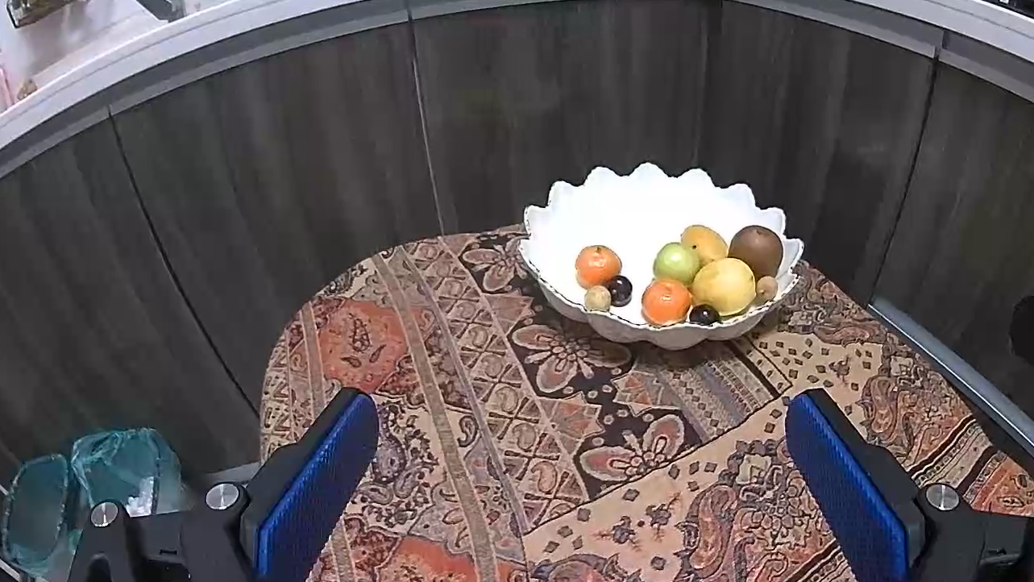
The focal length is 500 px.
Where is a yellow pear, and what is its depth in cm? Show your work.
Location: (723, 286)
Opposite edges: (714, 310), (739, 260)
Apparent span = √((739 − 714)² + (310 − 260)²) = 56 px
True span ≈ 5.2 cm
Depth = focal length × true span / apparent span = 500 × 5.2 / 56 = 46.4 cm
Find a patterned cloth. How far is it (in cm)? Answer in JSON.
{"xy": [556, 478], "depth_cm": 33.9}
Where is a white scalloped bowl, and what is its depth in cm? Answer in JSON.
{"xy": [637, 204], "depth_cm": 59.4}
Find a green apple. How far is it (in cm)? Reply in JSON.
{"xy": [677, 262], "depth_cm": 48.2}
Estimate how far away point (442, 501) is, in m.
0.319
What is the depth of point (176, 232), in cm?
48.0
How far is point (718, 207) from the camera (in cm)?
57.4
